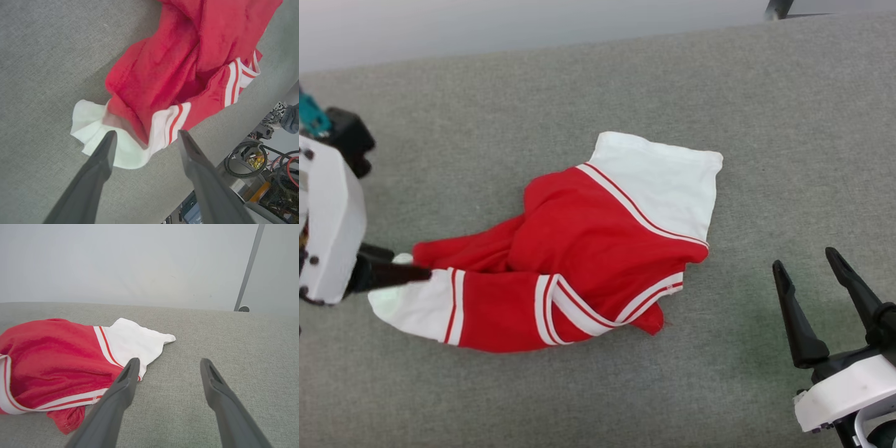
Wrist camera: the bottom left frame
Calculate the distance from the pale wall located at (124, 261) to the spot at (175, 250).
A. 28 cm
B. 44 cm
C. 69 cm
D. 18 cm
D. 18 cm
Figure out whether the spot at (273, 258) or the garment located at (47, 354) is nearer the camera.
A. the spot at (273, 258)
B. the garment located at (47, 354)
B. the garment located at (47, 354)
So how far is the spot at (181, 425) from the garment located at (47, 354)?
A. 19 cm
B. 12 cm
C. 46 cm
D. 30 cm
A. 19 cm
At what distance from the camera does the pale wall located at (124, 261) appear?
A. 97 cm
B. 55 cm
B. 55 cm
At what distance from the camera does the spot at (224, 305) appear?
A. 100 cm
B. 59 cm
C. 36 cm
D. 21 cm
B. 59 cm
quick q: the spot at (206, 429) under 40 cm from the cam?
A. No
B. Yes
B. Yes
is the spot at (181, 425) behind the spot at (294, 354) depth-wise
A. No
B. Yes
A. No
